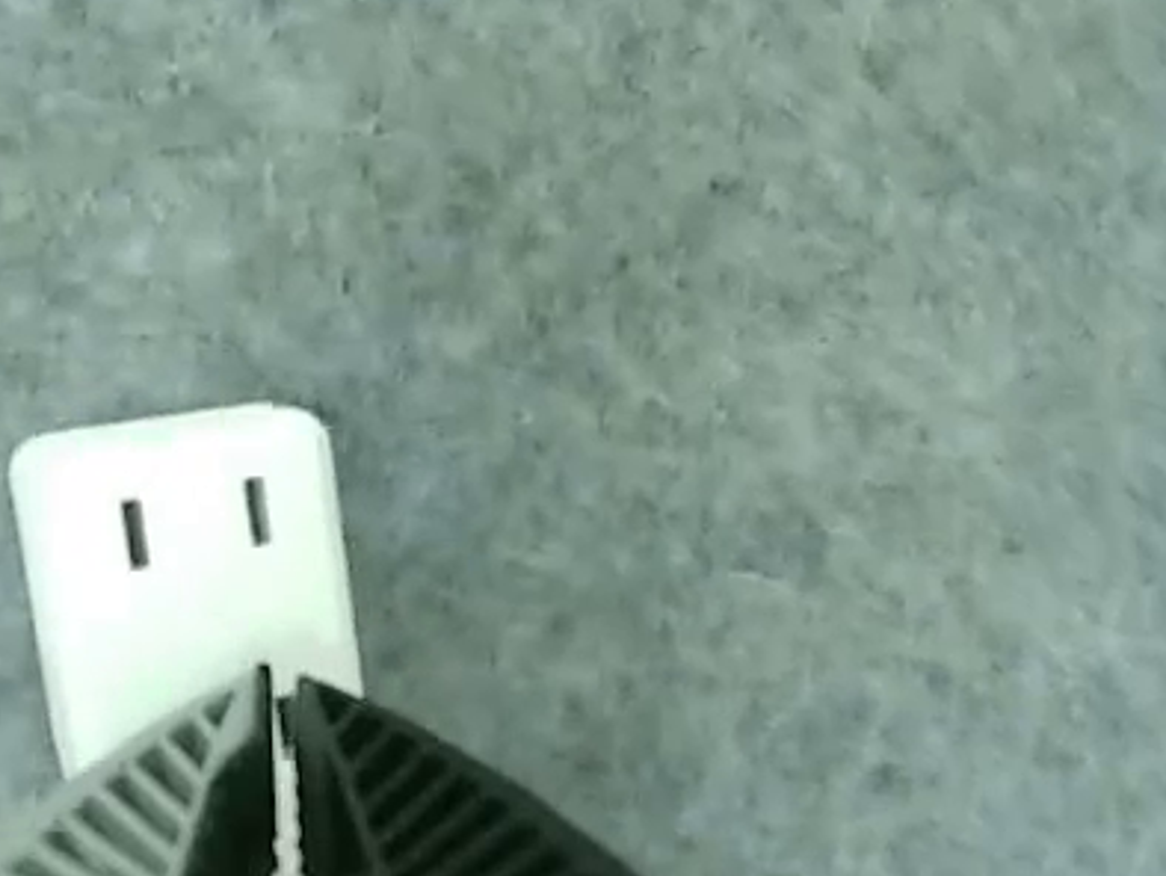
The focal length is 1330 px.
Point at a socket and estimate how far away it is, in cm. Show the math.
Location: (187, 551)
Opposite edges: (30, 607), (346, 556)
Span in the image = √((346 - 30)² + (607 - 556)²) = 320 px
Physical span ≈ 3.3 cm
Distance = focal length · physical span / span in the image = 1330 · 3.3 / 320 = 13.7 cm
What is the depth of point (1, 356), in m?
0.148
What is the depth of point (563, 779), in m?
0.167
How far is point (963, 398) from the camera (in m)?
0.197
